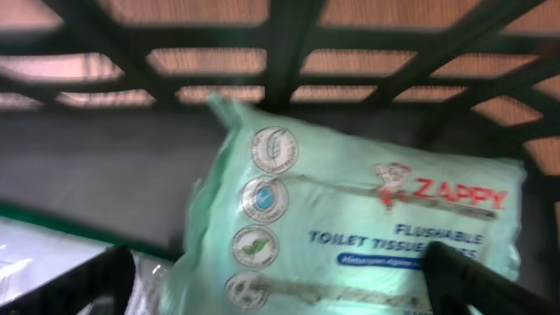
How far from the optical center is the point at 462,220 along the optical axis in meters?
0.094

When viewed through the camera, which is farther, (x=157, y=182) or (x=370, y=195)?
(x=157, y=182)

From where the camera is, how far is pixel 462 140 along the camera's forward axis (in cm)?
10.9

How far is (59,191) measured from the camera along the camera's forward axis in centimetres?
10.7

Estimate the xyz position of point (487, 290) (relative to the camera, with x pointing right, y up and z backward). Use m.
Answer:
(0.049, -0.031, -0.066)

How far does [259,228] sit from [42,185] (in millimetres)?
87

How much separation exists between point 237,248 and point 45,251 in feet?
0.251

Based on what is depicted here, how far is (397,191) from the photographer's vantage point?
3.55 inches

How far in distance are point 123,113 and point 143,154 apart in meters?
0.017

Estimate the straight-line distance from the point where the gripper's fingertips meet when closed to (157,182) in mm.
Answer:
55

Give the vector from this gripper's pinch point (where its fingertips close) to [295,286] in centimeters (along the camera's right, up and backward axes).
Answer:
(0.5, -0.6, 0.6)

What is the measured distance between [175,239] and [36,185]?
56 mm

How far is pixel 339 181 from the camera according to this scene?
89mm

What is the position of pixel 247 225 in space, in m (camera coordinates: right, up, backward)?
(-0.011, -0.021, -0.087)

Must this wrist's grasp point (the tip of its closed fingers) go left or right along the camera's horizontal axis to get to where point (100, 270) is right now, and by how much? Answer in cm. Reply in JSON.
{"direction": "left", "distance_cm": 4.9}

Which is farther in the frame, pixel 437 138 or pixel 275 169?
pixel 437 138

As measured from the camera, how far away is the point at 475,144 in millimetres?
109

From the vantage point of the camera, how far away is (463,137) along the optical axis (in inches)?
4.29

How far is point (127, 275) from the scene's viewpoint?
0.090m

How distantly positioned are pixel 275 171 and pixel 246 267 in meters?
0.031

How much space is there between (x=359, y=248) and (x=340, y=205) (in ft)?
0.050

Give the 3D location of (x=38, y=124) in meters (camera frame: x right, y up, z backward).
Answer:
(-0.092, 0.013, -0.107)

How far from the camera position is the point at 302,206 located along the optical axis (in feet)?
0.292
